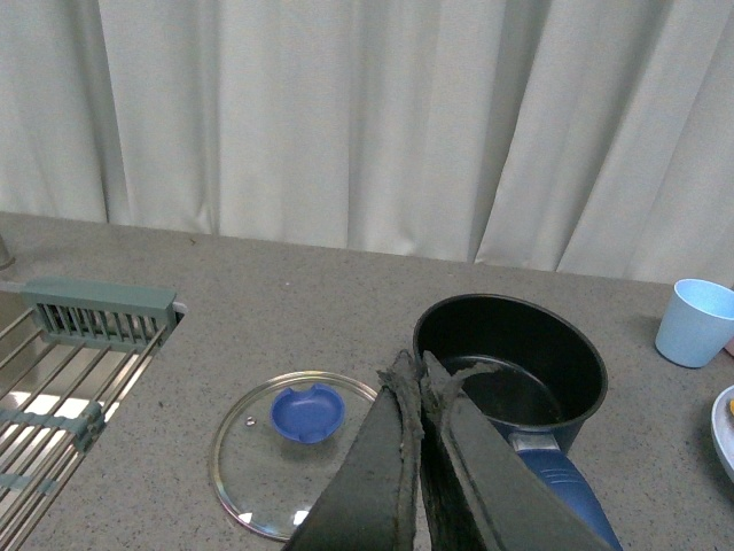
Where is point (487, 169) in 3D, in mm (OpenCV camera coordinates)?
(166, -156, 626)

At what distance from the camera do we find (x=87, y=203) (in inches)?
28.48

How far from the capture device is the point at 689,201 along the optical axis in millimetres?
625

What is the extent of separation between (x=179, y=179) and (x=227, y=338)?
0.948 feet

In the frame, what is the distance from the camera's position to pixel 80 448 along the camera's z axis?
438mm

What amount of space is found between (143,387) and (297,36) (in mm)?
437

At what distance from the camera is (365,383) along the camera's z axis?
47.9 centimetres

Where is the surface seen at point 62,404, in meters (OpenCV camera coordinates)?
(-0.348, 0.139, 0.519)

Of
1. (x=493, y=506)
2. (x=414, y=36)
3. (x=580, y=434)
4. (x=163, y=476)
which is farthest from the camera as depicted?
(x=414, y=36)

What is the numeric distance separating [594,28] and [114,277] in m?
0.67

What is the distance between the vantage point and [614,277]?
0.70m

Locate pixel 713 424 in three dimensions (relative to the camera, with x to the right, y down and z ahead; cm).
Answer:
(32.3, 13.1, 42.2)

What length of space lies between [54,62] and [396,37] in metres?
0.45

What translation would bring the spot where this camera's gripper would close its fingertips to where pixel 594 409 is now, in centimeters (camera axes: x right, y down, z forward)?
(16.9, 8.1, 25.6)

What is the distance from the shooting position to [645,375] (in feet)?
1.72

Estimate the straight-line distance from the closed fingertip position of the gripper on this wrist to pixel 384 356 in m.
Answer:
0.42

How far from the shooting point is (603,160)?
24.02 inches

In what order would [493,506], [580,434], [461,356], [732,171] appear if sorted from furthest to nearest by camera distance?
[732,171] > [461,356] > [580,434] > [493,506]

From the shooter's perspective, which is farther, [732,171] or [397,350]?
[732,171]

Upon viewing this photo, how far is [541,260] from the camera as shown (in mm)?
698

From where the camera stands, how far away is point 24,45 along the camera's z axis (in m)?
0.59

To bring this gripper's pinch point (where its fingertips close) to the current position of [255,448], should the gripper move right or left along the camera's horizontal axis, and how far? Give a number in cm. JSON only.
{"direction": "left", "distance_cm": 10.9}

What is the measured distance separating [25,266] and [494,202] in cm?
65.7

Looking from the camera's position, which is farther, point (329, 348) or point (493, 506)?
point (329, 348)

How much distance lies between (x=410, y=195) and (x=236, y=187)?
257 millimetres

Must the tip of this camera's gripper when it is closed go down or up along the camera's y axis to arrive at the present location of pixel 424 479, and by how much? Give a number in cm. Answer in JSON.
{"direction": "down", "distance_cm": 1.9}

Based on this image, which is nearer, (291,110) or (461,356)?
(461,356)
